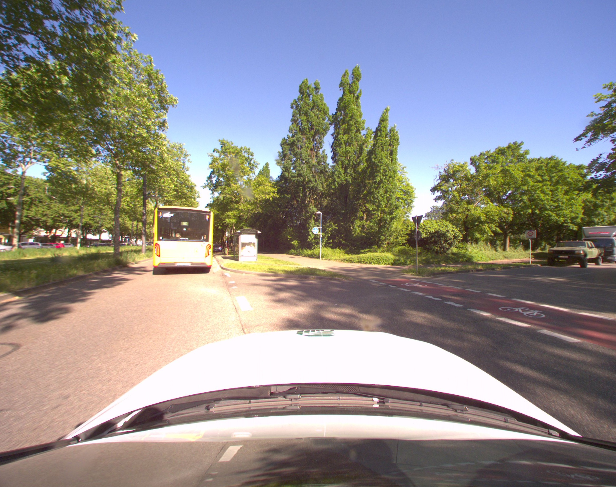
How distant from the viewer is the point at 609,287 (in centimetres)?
891

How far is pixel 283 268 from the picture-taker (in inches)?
517

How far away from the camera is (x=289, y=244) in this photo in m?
32.6

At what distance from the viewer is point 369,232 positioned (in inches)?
935

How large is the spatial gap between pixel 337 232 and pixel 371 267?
13909 millimetres

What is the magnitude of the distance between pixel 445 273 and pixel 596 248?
17.3 metres

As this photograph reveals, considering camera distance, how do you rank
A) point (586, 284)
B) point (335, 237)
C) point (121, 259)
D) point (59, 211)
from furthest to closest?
point (59, 211) → point (335, 237) → point (121, 259) → point (586, 284)

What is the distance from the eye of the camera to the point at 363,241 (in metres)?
26.3

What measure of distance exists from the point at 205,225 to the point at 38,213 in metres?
56.3

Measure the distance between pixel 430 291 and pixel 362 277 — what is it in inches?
152

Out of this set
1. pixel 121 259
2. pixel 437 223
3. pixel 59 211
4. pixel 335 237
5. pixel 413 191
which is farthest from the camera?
pixel 59 211

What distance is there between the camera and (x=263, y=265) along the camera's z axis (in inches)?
585

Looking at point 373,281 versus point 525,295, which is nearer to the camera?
point 525,295

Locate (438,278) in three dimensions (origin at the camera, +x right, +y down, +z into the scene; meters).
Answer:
(6.07, 1.73, 11.09)

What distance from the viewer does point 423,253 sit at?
20.7 m

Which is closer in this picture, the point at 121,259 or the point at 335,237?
the point at 121,259

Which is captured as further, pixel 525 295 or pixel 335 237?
pixel 335 237

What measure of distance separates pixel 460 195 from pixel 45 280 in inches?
1176

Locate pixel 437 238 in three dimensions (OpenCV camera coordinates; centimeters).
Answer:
(1136, -29, 2083)

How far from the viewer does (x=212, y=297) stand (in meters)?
6.59

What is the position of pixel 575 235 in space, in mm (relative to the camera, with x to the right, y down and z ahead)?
(43840, -1115, 38317)

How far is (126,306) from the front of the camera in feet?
18.0

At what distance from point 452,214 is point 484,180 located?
446 cm
